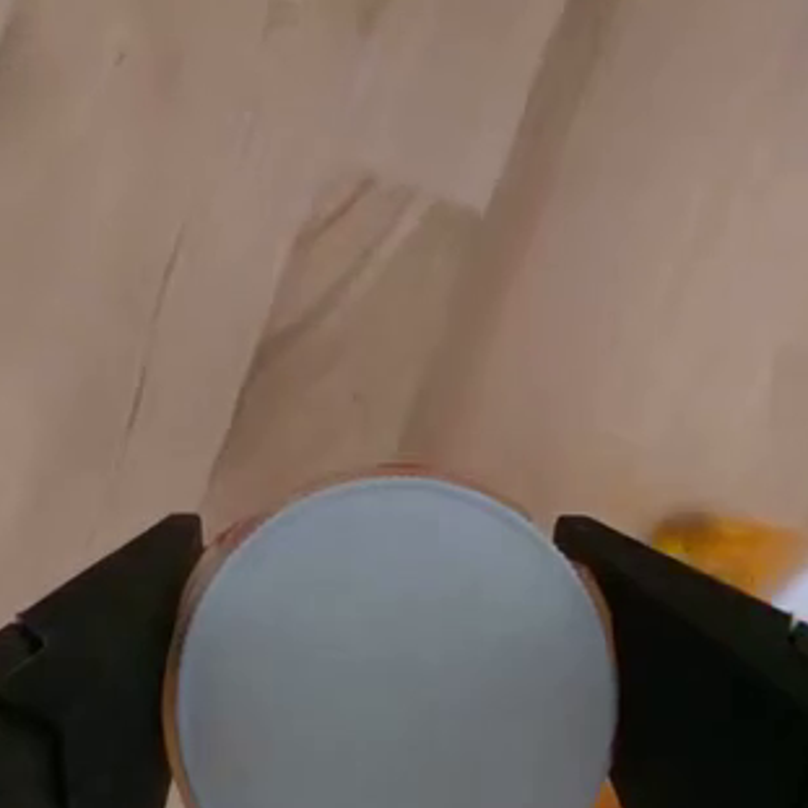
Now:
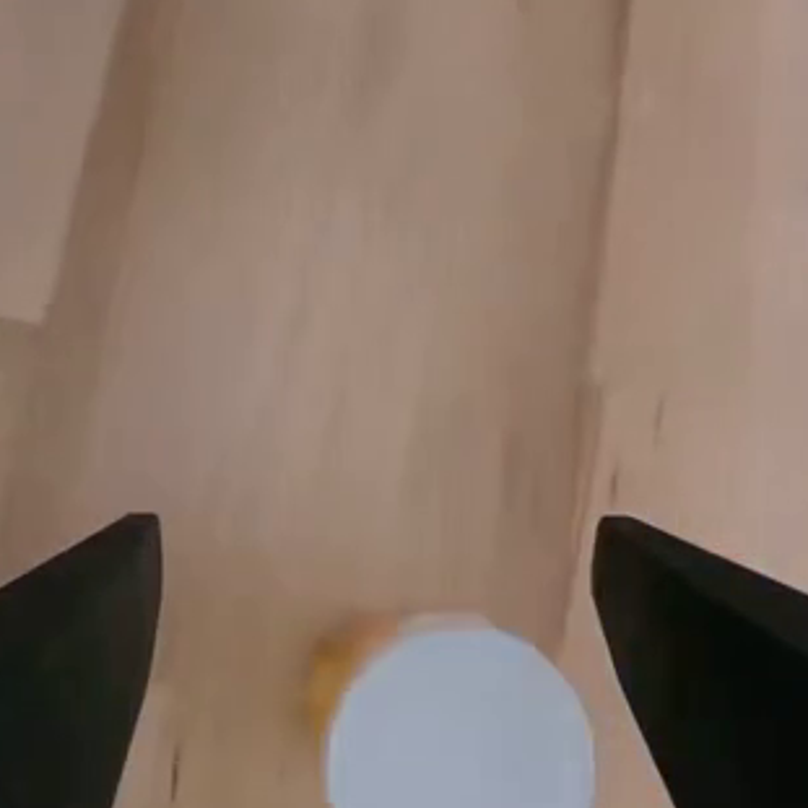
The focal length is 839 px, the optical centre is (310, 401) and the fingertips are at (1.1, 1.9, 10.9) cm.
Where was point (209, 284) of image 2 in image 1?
[630, 200]
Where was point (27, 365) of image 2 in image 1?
[465, 250]
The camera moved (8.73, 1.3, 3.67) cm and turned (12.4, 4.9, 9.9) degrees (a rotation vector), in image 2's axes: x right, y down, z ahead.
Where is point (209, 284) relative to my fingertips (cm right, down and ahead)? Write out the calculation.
Match in image 1: (630, 200)
Lens distortion: small
Without the rotation = (630, 200) rotated by (-12.4, -4.9, -9.9) degrees = (520, 345)
Disparity in x = 520 - 209 = 311 px
Pixels from centre = 520 - 310 = 210 px
Depth = (focal length * move right - pixels from centre * move ahead) / disparity = (839 * 8.73 - 210 * 3.67) / 311 = (7324.47 - 770.7) / 311 = 6553.77 / 311 = 21.1 cm
Right of the camera = (x - centre x) * depth / focal length = (209 - 310) * 21.1 / 839 = -2.5 cm
Down from the camera = (y - centre y) * depth / focal length = (284 - 401) * 21.1 / 839 = -2.9 cm
From the fingertips = (right, down, depth) - fingertips = (-2.5, -2.9, 21.1) - (1.1, 1.9, 10.9) = (-3.6, -4.8, 10.2) cm
Is that point where the fingertips would close? no
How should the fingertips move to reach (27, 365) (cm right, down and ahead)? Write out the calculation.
Match in image 1: (465, 250)
Lens distortion: small
Without the rotation = (465, 250) rotated by (-12.4, -4.9, -9.9) degrees = (378, 416)
Disparity in x = 378 - 27 = 351 px
Pixels from centre = 378 - 310 = 68 px
Depth = (focal length * move right - pixels from centre * move ahead) / disparity = (839 * 8.73 - 68 * 3.67) / 351 = (7324.47 - 249.56) / 351 = 7074.91 / 351 = 20.2 cm
Right of the camera = (x - centre x) * depth / focal length = (27 - 310) * 20.2 / 839 = -6.8 cm
Down from the camera = (y - centre y) * depth / focal length = (365 - 401) * 20.2 / 839 = -0.9 cm
From the fingertips = (right, down, depth) - fingertips = (-6.8, -0.9, 20.2) - (1.1, 1.9, 10.9) = (-7.9, -2.8, 9.3) cm
Is that point where the fingertips would close? no
